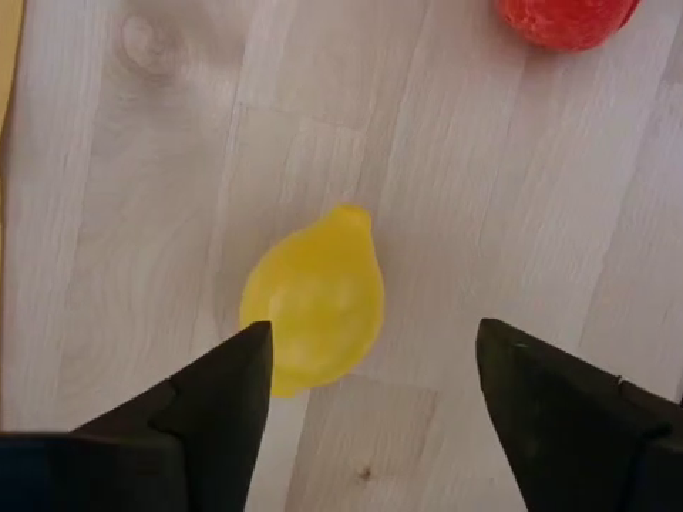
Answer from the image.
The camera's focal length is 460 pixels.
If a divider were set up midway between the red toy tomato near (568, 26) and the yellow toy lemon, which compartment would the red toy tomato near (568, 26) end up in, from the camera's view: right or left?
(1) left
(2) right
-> 2
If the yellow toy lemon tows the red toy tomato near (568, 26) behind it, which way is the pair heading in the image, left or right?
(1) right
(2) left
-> 2
